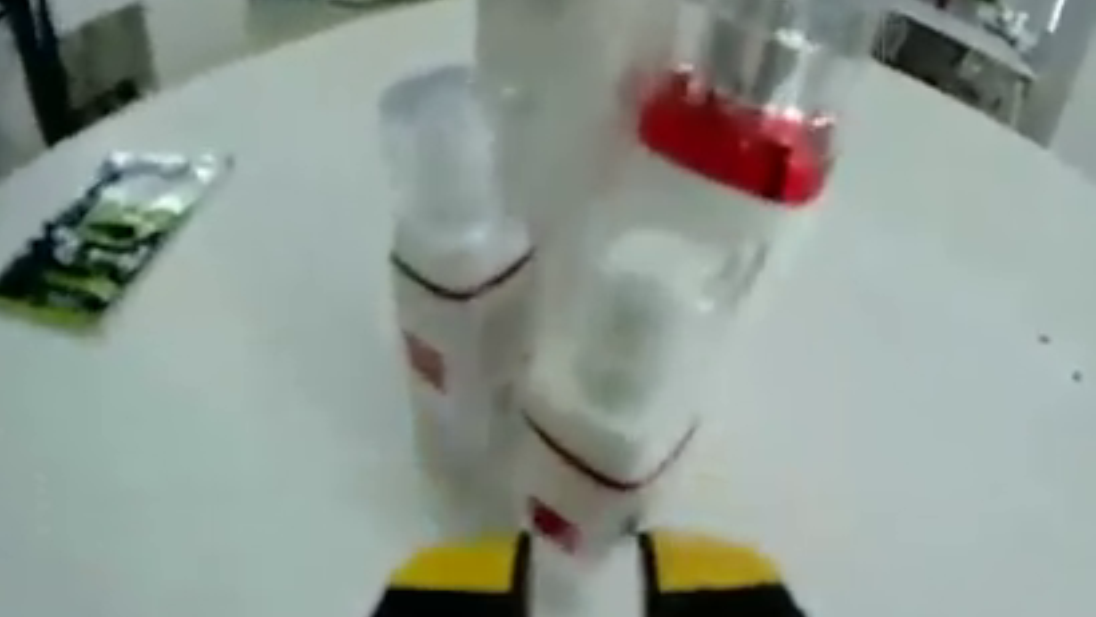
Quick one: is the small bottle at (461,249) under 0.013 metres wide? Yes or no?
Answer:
no
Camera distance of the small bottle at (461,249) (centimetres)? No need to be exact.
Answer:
12 centimetres
